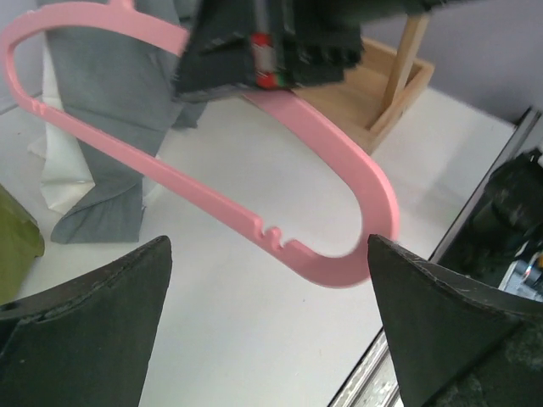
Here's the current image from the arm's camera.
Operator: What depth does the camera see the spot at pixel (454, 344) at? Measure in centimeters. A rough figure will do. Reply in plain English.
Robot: 8 centimetres.
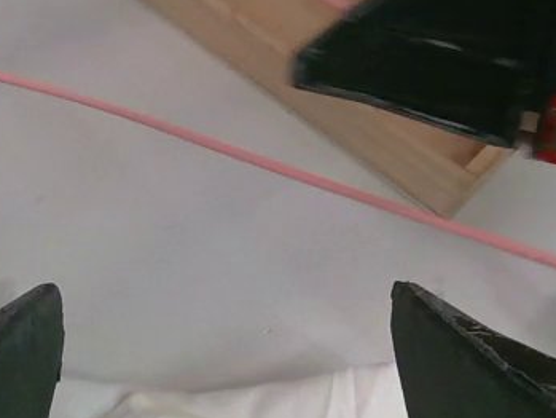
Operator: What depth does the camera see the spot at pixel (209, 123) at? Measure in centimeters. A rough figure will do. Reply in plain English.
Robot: 58 centimetres.
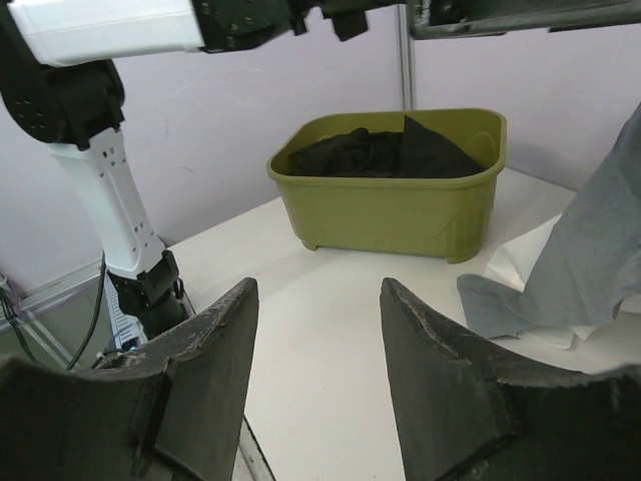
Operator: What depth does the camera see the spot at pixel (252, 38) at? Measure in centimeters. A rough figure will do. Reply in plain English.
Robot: 26 centimetres.
